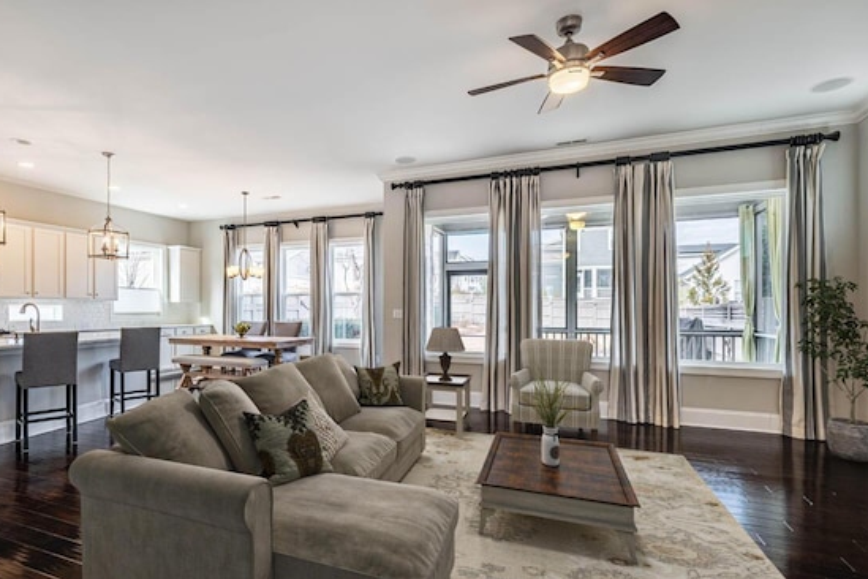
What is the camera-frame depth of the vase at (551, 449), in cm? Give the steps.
Edge pixels: (550, 427), (550, 467)
Physical size across the line of sight ≈ 23.4 cm
Size in pixels = 467 − 427 = 40 px
Focal length ≈ 450 px
Depth = focal length × physical size / size in pixels = 450 × 23.4 / 40 = 263.2 cm
